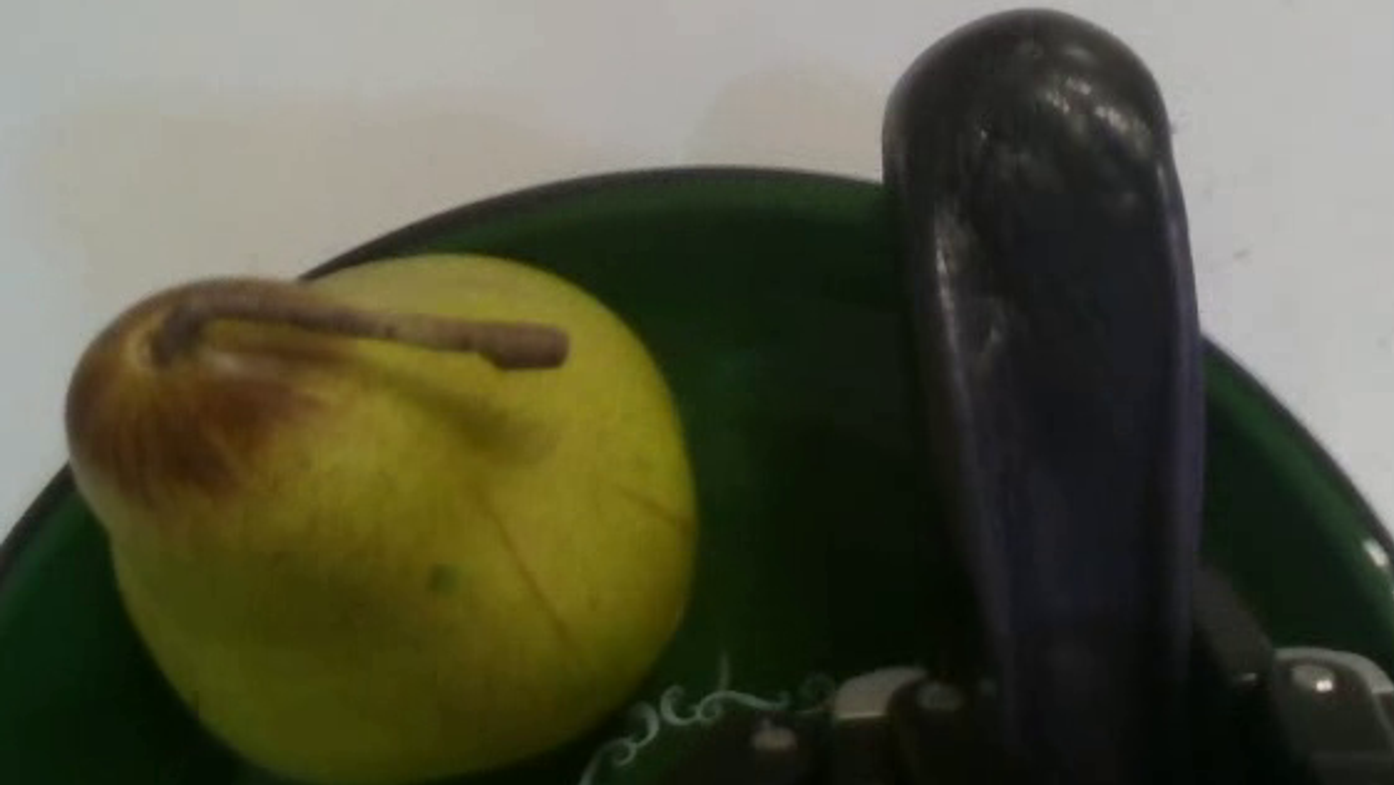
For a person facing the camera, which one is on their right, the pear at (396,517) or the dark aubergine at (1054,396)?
the pear
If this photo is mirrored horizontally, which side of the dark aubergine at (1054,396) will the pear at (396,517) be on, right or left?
right
